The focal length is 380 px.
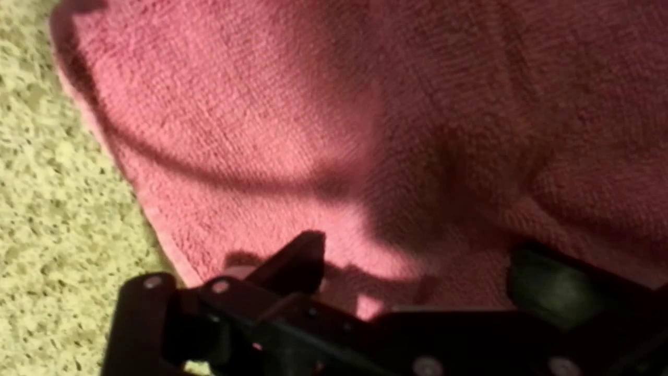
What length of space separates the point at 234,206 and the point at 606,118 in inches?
5.21

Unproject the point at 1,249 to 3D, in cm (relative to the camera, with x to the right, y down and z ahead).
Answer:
(-13.7, 2.5, 15.7)

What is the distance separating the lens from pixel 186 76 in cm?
13.7

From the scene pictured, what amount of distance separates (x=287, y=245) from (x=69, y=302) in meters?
0.10

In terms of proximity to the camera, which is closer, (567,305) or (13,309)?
(567,305)

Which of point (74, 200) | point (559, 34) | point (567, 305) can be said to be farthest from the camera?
point (74, 200)

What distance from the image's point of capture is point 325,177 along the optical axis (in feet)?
0.46

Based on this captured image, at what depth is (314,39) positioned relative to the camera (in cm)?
13.1

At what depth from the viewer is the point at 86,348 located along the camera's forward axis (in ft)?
0.53

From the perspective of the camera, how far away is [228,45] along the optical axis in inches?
5.25

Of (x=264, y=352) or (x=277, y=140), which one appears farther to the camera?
(x=277, y=140)

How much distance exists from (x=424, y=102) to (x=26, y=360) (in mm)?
197

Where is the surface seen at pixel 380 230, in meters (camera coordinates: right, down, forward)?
(0.015, 0.015, 0.135)

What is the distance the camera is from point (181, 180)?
14.4 cm

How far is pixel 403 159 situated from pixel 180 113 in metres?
0.08

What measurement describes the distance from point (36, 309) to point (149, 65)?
0.11 meters

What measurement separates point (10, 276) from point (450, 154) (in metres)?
0.18

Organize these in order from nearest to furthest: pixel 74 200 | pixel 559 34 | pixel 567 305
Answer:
pixel 567 305 → pixel 559 34 → pixel 74 200

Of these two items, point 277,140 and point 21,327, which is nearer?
point 277,140

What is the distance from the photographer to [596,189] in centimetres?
12.9

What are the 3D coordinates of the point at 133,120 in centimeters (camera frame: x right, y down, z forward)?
(-7.4, -2.5, 14.0)

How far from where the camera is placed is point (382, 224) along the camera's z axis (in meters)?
0.13

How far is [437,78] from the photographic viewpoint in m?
0.12
